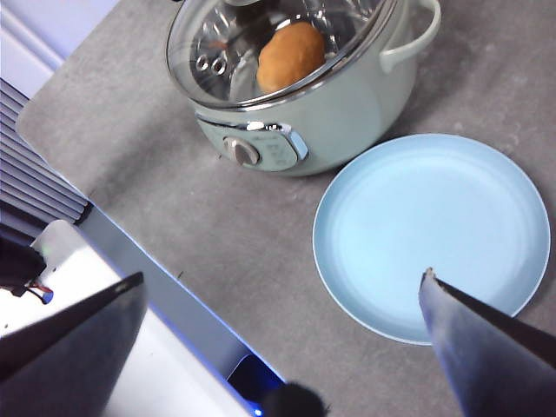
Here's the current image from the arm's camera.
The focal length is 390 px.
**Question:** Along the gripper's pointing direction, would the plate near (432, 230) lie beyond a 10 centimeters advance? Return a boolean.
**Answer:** true

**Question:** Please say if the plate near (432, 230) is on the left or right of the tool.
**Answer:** right

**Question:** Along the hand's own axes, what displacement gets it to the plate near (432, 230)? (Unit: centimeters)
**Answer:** 13.9 to the right, 8.2 down and 22.2 forward

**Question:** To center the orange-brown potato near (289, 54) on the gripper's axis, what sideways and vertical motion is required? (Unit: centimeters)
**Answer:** 0.6 to the right and 7.3 up

